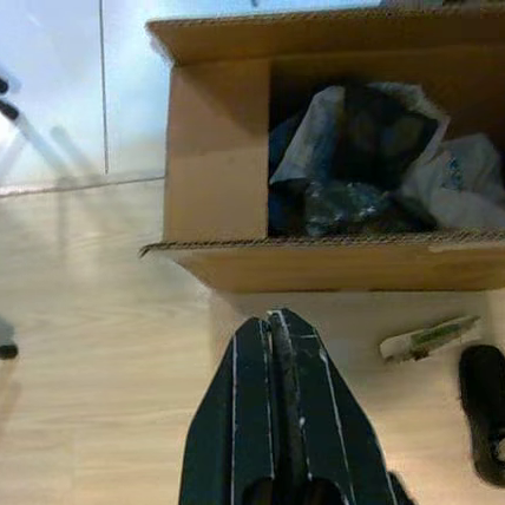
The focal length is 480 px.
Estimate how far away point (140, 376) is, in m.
0.687
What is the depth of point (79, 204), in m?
0.725
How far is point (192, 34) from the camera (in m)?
0.355
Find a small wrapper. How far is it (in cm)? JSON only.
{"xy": [430, 338], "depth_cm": 65.2}
